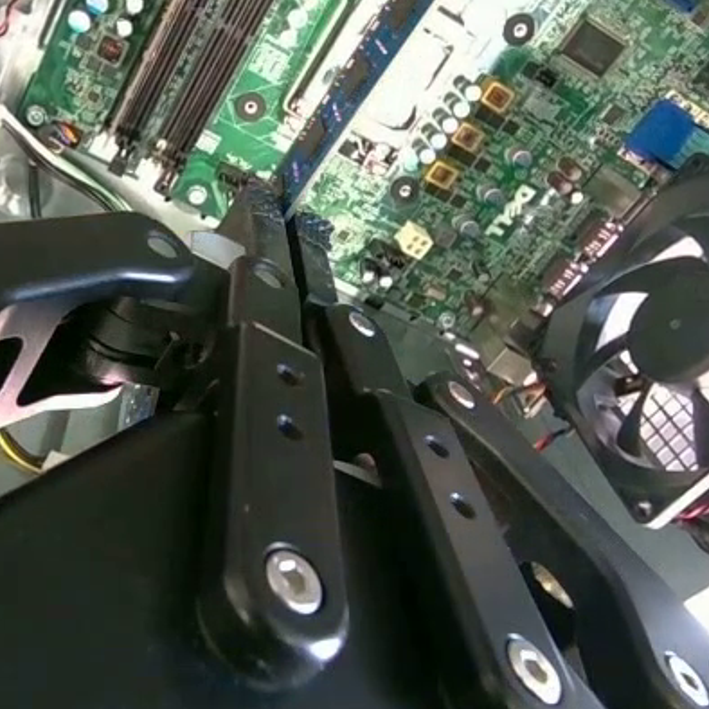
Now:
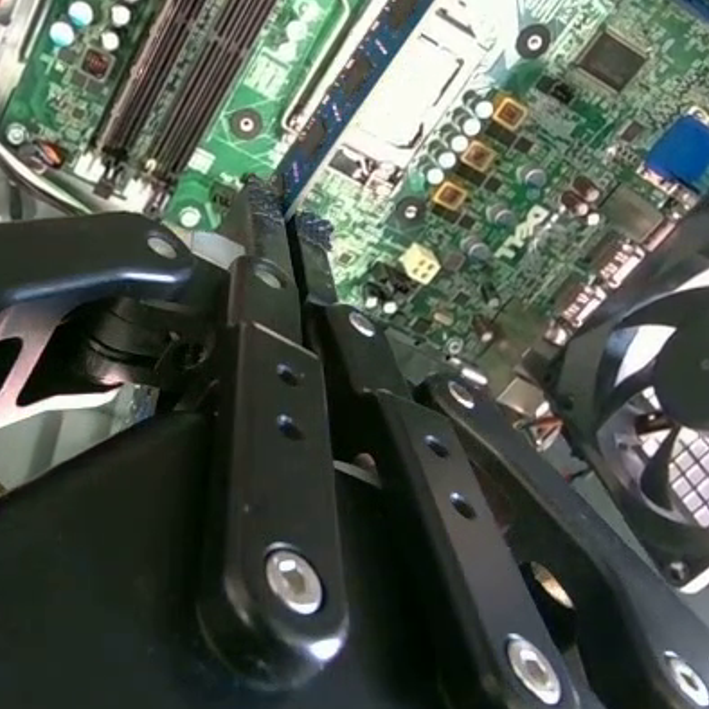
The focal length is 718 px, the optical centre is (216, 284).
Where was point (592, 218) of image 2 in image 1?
[576, 197]
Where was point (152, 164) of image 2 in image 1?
[162, 144]
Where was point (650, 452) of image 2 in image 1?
[627, 411]
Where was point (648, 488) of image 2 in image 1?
[622, 440]
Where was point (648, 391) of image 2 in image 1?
[624, 354]
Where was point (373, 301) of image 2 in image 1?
[370, 276]
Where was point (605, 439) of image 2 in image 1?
[585, 400]
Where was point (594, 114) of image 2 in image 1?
[577, 98]
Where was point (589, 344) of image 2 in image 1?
[571, 312]
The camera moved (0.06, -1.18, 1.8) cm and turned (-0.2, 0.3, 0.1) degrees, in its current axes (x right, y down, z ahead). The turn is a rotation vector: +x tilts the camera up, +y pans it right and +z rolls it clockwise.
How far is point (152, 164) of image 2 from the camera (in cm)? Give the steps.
In image 1: (162, 144)
Lens distortion: small
Corrected for the turn = (162, 144) rotated by (0.2, -0.3, -0.1) degrees = (158, 141)
Parallax in y = 141 - 164 = -23 px
Pixels from centre = 141 - 284 = -143 px
Depth = (focal length · move down - pixels from centre · move ahead) / parallax = (718 · (-1.18) - (-143) · 1.8) / (-23) = (-847.24 - (-257.4)) / (-23) = -589.84 / (-23) = 25.6 cm
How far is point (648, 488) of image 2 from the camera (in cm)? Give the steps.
In image 1: (622, 440)
Lens distortion: small
Corrected for the turn = (622, 440) rotated by (0.2, -0.3, -0.1) degrees = (617, 436)
Parallax in y = 436 - 488 = -52 px
Pixels from centre = 436 - 284 = 152 px
Depth = (focal length · move down - pixels from centre · move ahead) / parallax = (718 · (-1.18) - 152 · 1.8) / (-52) = (-847.24 - 273.6) / (-52) = -1120.84 / (-52) = 21.6 cm
